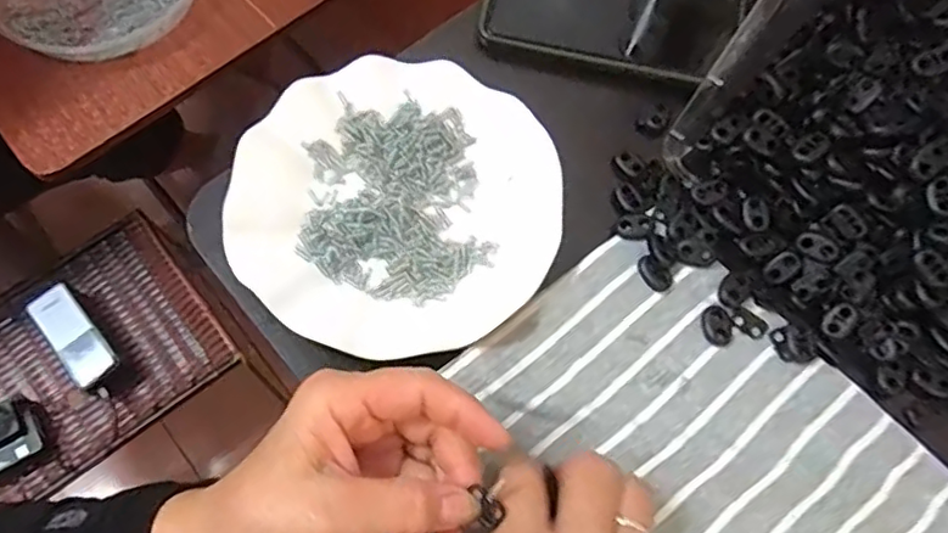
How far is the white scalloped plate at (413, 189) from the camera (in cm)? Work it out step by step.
Edge pixels: (222, 206), (563, 206)
Real span ≈ 19.5 cm
Span in the image = 563 - 222 = 341 px
Focal length ≈ 690 px
Depth = focal length · real span / span in the image = 690 · 19.5 / 341 = 39.5 cm
